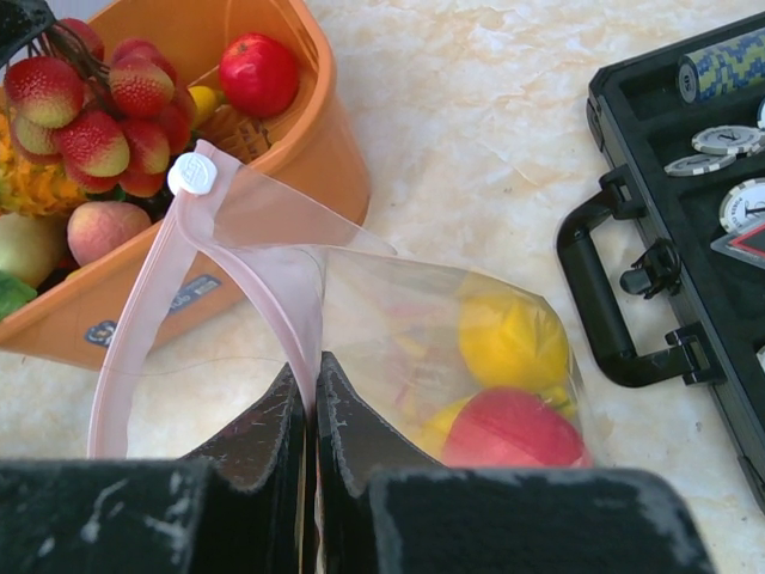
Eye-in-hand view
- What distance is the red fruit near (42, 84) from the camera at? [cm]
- 27.6cm
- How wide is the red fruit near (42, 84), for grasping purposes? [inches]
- 1.6in
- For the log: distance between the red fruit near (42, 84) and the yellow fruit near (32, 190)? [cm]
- 18.9cm
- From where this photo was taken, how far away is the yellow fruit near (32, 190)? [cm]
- 43.6cm
